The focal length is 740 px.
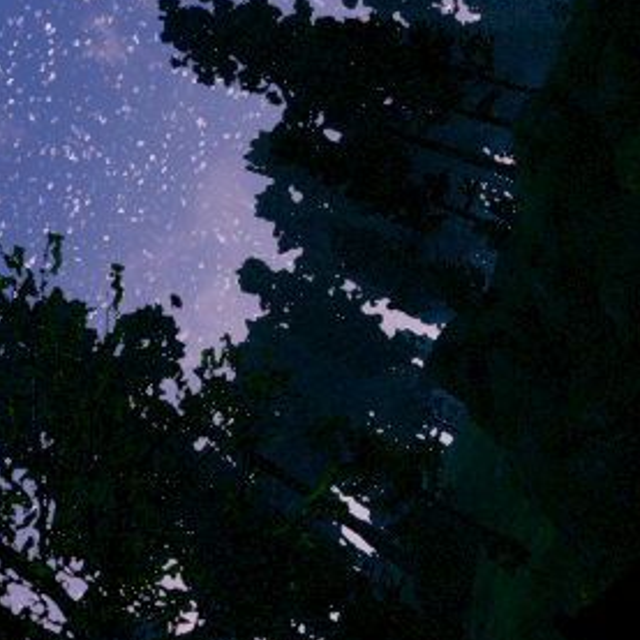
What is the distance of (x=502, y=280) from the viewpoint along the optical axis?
45644 mm

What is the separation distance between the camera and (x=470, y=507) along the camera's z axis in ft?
242

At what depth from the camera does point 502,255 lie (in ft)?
149

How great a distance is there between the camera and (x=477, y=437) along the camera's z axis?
250 ft

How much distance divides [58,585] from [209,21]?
66.9 m

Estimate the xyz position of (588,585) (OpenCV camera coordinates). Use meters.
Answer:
(11.34, 11.66, 37.42)

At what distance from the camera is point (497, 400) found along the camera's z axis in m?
41.6

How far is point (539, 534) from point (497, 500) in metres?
13.2

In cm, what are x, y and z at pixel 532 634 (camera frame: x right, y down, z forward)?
(998, 1552, 4150)

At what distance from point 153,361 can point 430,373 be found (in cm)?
3473

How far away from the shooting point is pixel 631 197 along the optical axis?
1418 inches

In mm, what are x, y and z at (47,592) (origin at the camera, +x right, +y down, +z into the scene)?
(-5072, 5015, 13268)

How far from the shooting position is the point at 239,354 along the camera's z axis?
1805cm

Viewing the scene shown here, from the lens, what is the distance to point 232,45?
6565cm

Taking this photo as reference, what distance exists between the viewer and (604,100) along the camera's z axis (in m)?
34.2
